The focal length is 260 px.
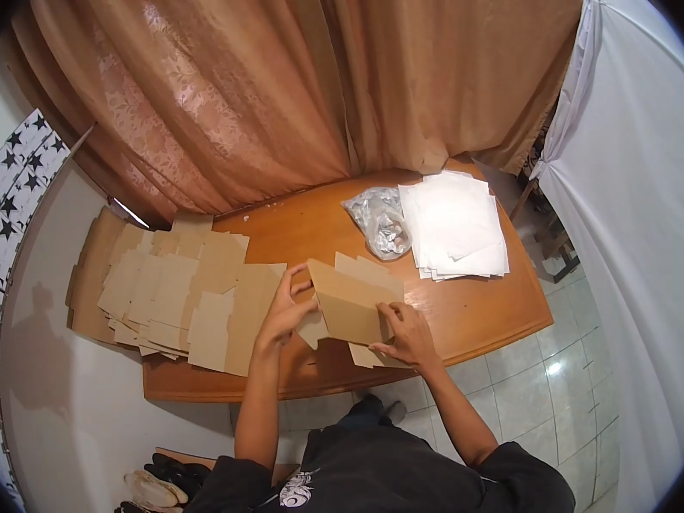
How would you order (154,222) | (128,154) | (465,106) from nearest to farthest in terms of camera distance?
1. (128,154)
2. (465,106)
3. (154,222)

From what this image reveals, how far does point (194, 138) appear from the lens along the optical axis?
64.6 cm

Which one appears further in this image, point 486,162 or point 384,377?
point 486,162

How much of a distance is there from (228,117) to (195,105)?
11.3cm

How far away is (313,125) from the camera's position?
764 millimetres

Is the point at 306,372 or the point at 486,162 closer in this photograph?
the point at 306,372

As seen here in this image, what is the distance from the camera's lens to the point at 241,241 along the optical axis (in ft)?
3.136

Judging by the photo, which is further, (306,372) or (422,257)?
(422,257)

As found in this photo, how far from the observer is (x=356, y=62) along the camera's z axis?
577 mm

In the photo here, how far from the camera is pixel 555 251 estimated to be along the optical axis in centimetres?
134.3

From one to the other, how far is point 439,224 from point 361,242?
27.0 cm

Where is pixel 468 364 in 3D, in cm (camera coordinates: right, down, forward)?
(64.8, 54.9, 115.4)

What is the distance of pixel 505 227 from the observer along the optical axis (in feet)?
2.600

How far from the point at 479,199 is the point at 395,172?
367 millimetres

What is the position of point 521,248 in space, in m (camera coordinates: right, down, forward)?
(0.613, -0.030, 0.751)

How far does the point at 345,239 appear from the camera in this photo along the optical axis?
2.908ft

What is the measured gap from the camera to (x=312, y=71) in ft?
1.954

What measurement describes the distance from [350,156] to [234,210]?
54.0 centimetres

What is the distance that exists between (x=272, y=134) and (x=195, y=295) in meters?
0.604

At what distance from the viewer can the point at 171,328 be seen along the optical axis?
756mm

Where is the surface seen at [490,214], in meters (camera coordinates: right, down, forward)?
(0.527, -0.150, 0.824)

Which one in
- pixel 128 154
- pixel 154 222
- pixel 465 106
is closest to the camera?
pixel 128 154

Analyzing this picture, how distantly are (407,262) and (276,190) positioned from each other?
58.0 cm
